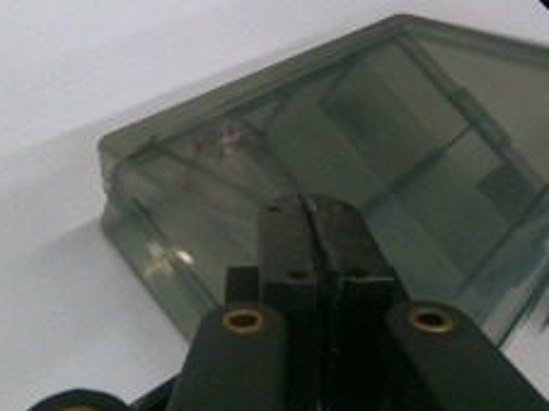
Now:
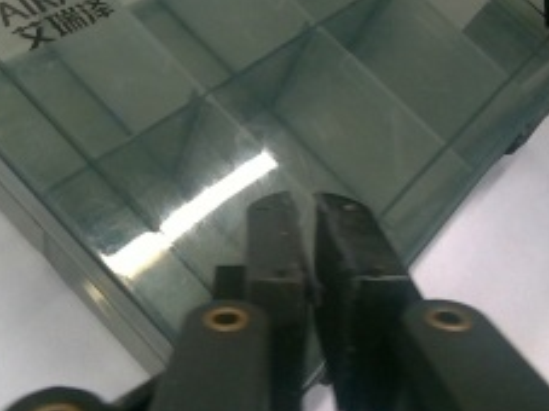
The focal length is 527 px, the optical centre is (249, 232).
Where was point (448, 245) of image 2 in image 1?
hidden
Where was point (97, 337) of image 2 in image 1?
hidden
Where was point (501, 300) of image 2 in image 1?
hidden
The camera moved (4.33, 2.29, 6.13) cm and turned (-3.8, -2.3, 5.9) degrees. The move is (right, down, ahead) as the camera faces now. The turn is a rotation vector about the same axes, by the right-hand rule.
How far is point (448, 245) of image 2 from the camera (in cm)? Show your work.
Match in image 1: hidden, so can't triangulate
Depth ≈ 19.2 cm
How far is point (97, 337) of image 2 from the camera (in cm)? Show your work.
Match in image 1: hidden, so can't triangulate
Depth ≈ 13.9 cm
